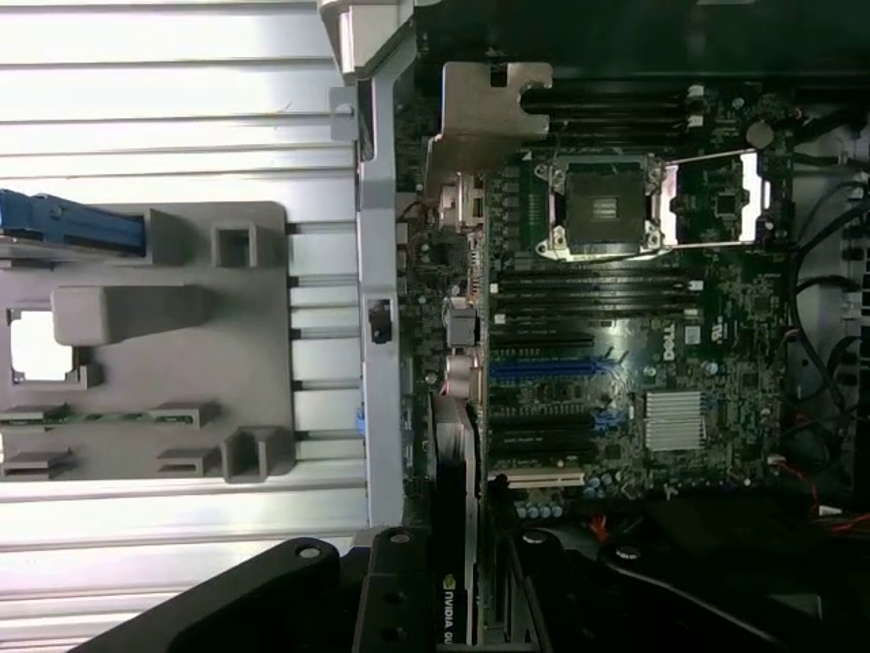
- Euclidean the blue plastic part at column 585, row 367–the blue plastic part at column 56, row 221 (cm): 34.1
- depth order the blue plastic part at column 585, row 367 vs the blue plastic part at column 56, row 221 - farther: blue plastic part at column 585, row 367
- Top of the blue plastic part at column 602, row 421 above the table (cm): 2.2
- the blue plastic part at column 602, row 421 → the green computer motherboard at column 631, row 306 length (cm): 8.7
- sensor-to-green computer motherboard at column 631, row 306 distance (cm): 39.6
